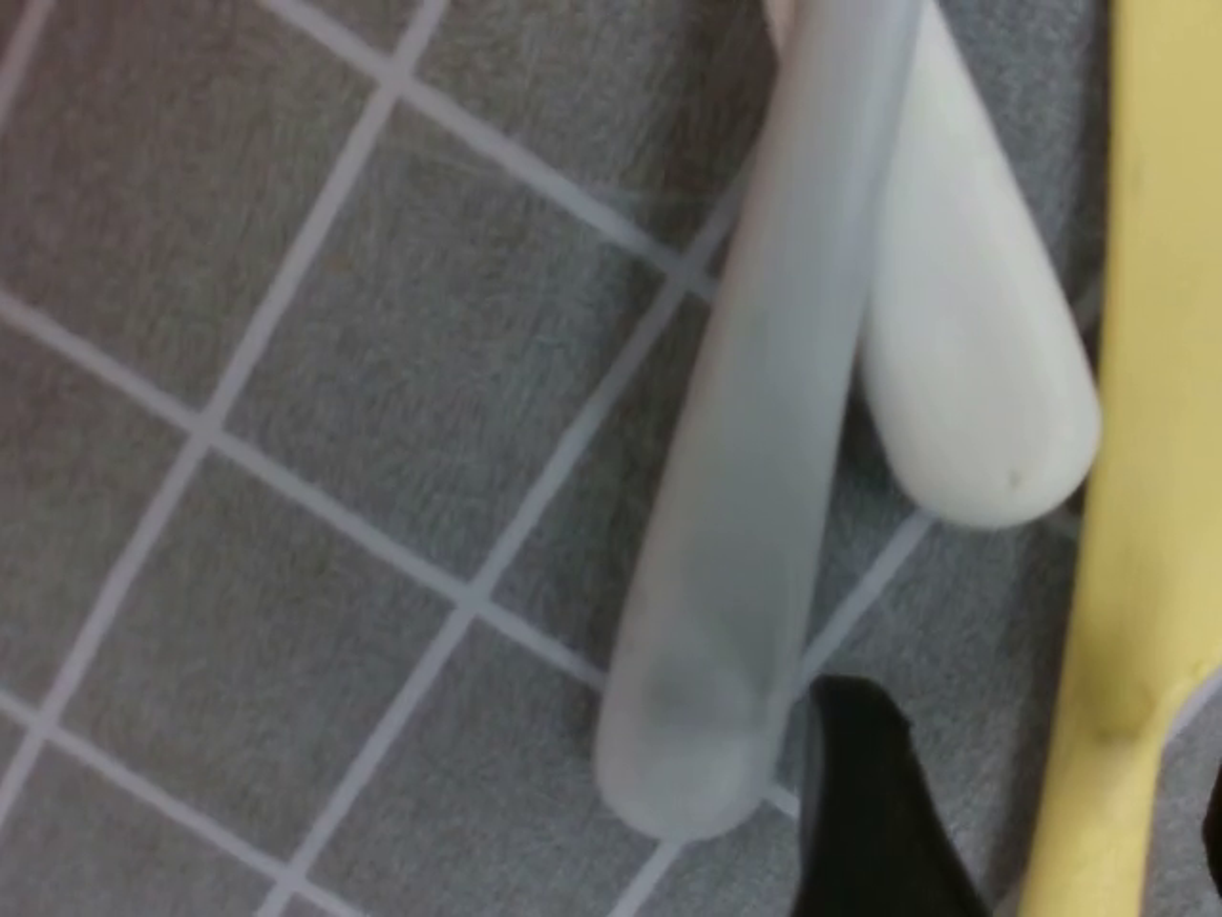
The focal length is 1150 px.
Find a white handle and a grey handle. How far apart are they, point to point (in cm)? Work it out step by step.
White handle: pixel (974, 383), depth ≈ 13.8 cm
Grey handle: pixel (764, 480), depth ≈ 14.2 cm
Offset across the image ≈ 2.7 cm
Depth offset = 14.2 − 13.8 = 0.4 cm
Total distance = √(offset across the image² + depth offset²) = √(2.7² + 0.4²) = 2.7 cm
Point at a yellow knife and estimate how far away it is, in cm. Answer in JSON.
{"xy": [1137, 480], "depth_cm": 14.7}
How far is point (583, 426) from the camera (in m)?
0.156
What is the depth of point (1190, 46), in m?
0.136
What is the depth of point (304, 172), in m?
0.153
